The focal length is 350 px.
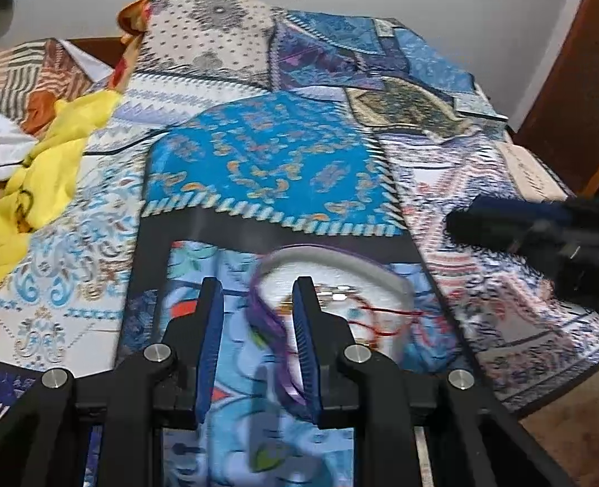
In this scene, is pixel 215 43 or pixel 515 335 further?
pixel 215 43

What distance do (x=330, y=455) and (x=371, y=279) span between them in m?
0.11

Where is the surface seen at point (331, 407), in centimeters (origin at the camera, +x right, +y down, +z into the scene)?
(0.8, 3.6, 6.9)

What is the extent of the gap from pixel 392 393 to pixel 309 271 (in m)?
0.14

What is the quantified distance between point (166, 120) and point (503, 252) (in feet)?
1.45

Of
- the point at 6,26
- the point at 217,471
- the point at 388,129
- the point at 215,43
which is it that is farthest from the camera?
the point at 6,26

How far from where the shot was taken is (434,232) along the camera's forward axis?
11.52 inches

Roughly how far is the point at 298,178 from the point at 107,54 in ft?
2.47

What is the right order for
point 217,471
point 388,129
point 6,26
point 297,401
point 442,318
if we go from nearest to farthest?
point 217,471
point 297,401
point 442,318
point 388,129
point 6,26

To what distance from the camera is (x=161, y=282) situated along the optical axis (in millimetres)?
199

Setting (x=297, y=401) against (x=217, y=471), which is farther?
(x=297, y=401)

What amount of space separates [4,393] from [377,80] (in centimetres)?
61.7

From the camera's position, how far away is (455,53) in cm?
152.9

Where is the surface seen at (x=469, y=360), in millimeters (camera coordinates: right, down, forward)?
(105, 74, 184)

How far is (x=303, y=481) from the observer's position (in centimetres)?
14.8

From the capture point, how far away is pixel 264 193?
265 millimetres

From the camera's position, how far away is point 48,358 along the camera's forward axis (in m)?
0.18

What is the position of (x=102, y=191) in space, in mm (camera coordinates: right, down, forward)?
(-145, -36, 223)

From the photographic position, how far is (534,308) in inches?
8.54

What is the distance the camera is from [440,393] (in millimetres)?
71

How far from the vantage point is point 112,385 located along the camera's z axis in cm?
6.7

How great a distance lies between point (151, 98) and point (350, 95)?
297 millimetres

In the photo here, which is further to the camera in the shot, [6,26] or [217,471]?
[6,26]
